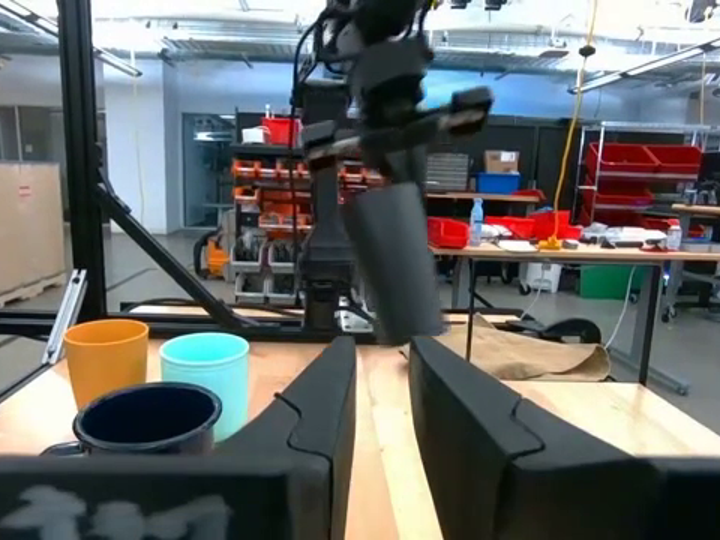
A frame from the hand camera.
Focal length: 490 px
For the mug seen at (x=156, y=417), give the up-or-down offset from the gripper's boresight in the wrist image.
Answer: Offset is 192 millimeters down.
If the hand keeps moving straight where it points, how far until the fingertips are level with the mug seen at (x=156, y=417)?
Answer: Still 228 millimeters.
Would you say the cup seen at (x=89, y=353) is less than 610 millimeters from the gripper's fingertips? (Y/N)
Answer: Y
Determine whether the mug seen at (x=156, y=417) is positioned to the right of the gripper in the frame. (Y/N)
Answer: N
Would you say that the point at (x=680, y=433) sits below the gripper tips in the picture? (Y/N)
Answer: Y.
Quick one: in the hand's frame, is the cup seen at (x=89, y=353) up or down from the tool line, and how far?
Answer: Move 169 millimeters down.
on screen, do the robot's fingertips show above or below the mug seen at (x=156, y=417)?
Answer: In the image, the robot's fingertips are above the mug seen at (x=156, y=417).
